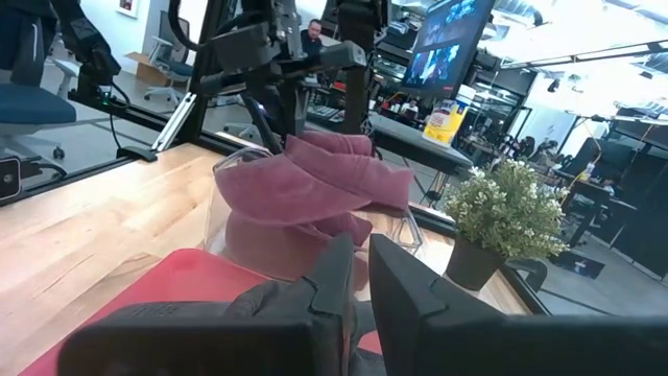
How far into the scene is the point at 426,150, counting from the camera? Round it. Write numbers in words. forty-two inches
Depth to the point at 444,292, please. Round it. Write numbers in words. three inches
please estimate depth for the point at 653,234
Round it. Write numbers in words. one hundred fifty-six inches
